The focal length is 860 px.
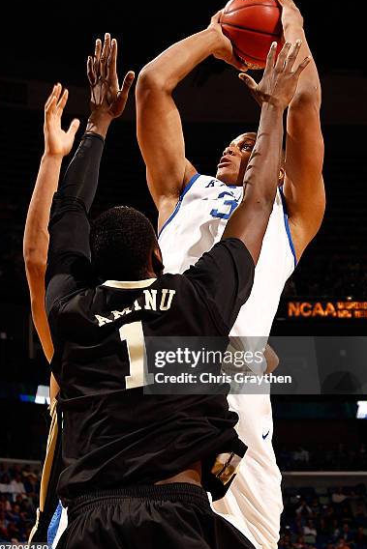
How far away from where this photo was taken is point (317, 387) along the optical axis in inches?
641

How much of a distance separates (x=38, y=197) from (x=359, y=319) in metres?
13.0

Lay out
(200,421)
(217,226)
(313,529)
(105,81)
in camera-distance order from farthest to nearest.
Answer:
(313,529) > (217,226) > (105,81) > (200,421)

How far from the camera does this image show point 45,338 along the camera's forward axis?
143 inches

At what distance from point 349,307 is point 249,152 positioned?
1260cm

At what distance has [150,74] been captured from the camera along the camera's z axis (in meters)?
3.35

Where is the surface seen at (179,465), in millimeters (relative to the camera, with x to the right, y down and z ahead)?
(-9, 438, 1969)

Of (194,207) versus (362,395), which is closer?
(194,207)

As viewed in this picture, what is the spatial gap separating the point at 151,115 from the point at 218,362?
1557mm

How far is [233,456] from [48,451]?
1.05 meters

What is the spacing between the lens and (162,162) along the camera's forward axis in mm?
3547

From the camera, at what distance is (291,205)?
352 centimetres

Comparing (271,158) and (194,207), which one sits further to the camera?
(194,207)

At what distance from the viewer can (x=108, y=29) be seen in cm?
1896

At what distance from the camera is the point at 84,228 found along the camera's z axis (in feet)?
7.70

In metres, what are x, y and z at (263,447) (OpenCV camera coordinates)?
(0.29, 0.62, 3.09)

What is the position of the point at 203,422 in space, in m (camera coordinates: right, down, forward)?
(0.05, 0.35, 2.02)

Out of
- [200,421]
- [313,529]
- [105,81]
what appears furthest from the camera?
[313,529]

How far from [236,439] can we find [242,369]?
3.36ft

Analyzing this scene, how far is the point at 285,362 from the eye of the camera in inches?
590

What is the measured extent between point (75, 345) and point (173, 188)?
1.61m

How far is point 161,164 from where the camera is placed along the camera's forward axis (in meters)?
3.55

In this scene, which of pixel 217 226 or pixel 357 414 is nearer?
pixel 217 226
